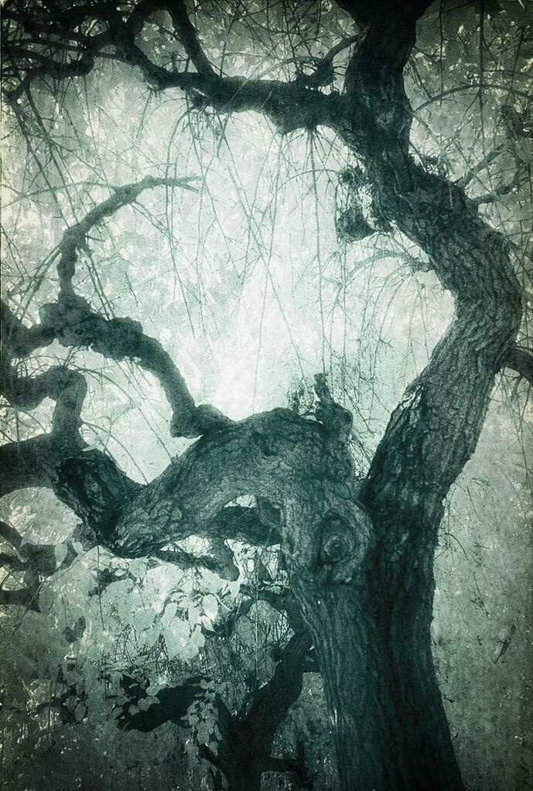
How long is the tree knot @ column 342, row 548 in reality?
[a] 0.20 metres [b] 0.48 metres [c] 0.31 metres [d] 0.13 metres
a
